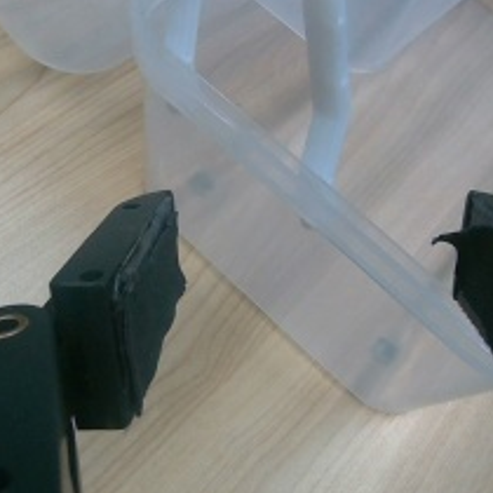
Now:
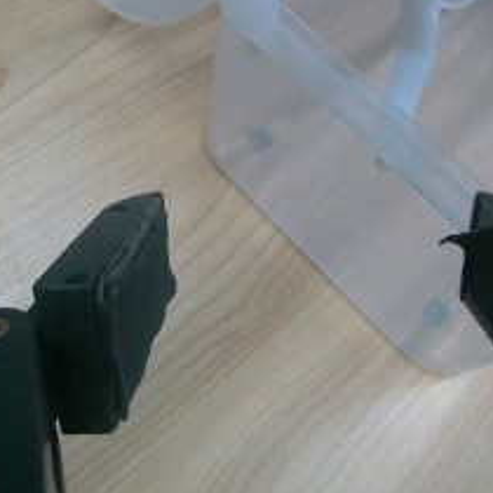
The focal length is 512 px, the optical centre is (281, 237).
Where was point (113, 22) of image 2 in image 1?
[45, 69]
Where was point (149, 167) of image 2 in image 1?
[86, 219]
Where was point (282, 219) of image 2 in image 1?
[225, 266]
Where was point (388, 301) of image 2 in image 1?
[332, 347]
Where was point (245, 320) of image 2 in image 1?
[190, 373]
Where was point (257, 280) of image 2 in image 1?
[201, 330]
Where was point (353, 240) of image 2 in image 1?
[292, 289]
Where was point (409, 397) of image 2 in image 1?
[360, 440]
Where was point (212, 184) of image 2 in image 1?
hidden
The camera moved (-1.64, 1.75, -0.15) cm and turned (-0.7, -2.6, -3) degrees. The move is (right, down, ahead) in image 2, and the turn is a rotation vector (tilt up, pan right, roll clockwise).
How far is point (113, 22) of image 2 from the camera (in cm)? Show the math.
Same point in image 1: (45, 69)
Lens distortion: small
With the camera's turn undone = (45, 69) rotated by (0.7, 2.6, 3) degrees = (81, 54)
Disparity in x = 81 − 113 = -32 px
Pixels from centre = 81 − 281 = -200 px
Depth = (focal length × move right − pixels from centre × move ahead) / disparity = (512 × (-1.64) − (-200) × (-0.15)) / (-32) = (-839.68 − 30) / (-32) = -869.68 / (-32) = 27.2 cm
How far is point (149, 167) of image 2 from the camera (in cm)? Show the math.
Same point in image 1: (86, 219)
Lens distortion: small
With the camera's turn undone = (86, 219) rotated by (0.7, 2.6, 3) degrees = (113, 204)
Disparity in y = 204 − 167 = 37 px
Pixels from centre = 204 − 237 = -33 px
Depth = (focal length × move down − pixels from centre × move ahead) / disparity = (512 × 1.75 − (-33) × (-0.15)) / 37 = (896 − 4.95) / 37 = 891.05 / 37 = 24.1 cm
